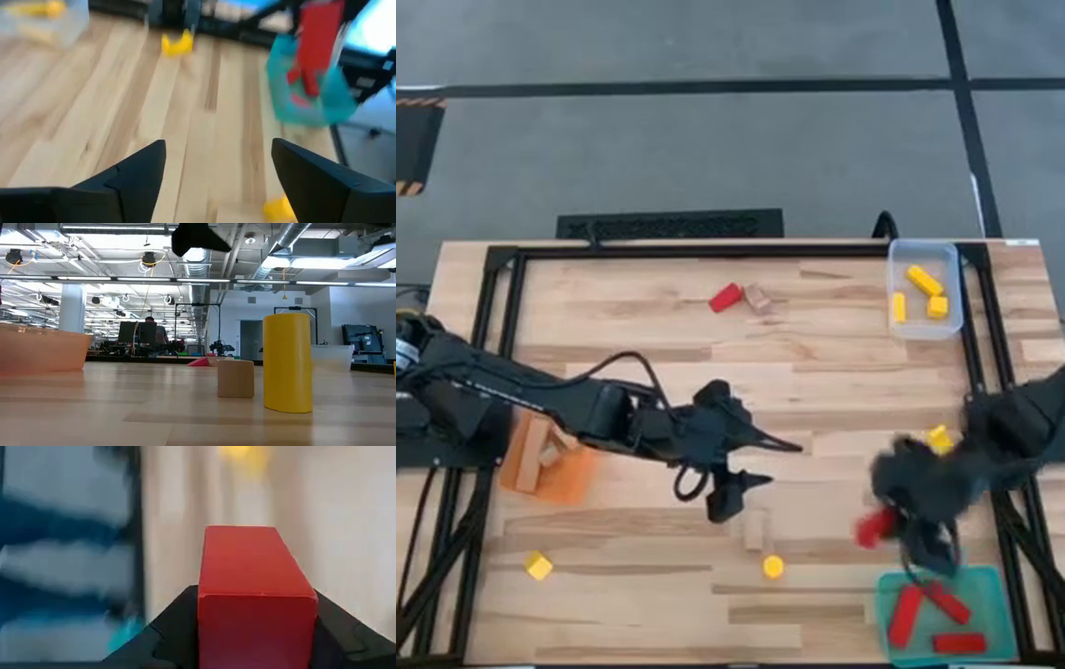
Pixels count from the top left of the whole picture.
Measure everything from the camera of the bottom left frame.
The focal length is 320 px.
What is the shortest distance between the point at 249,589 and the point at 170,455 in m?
0.313

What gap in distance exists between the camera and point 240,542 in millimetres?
112

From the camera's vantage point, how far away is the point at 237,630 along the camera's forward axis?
0.259ft

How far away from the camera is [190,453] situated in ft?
1.154

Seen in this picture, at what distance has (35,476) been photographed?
174.9 cm

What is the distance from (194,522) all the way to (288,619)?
27.2 centimetres

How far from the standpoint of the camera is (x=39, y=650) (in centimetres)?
158.9

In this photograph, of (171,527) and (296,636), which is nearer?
(296,636)

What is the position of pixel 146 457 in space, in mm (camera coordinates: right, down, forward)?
(-61, -119, 375)

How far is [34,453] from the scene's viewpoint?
1770mm

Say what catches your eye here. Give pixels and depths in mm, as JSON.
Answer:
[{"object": "red bar", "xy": [253, 605], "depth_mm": 76}]

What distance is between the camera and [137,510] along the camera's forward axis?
0.372m

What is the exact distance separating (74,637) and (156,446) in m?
1.348

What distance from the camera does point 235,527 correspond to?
0.422 ft

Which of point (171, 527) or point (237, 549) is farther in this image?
point (171, 527)

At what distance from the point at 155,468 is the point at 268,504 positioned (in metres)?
0.142

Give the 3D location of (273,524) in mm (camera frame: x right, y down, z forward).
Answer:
(74, -32, 307)

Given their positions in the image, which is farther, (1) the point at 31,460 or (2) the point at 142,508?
(1) the point at 31,460
